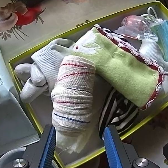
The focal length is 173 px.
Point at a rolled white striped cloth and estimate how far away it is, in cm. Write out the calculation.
Pixel: (72, 91)
Edges: (52, 104), (92, 105)
Span in the image = sqrt((92 - 52)**2 + (105 - 104)**2) = 40 px
Physical span ~ 4.0 cm
Distance = focal length * physical span / span in the image = 173 * 4.0 / 40 = 17.3 cm
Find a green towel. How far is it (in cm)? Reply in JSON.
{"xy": [124, 69], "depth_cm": 18.7}
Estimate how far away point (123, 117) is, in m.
0.20
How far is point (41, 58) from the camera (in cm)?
19.5
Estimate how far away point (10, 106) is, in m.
0.17
